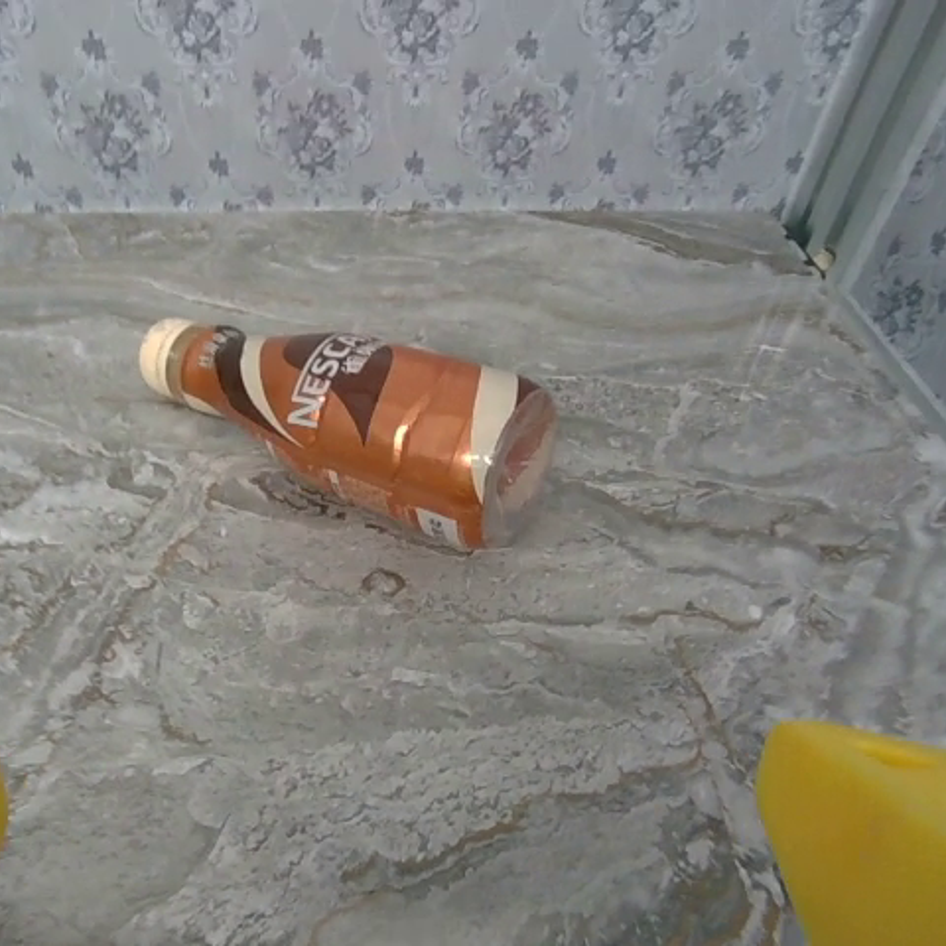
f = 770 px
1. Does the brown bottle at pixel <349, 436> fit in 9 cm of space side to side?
yep
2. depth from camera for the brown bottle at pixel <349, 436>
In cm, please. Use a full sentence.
From where the picture was taken, the brown bottle at pixel <349, 436> is about 23 cm away.
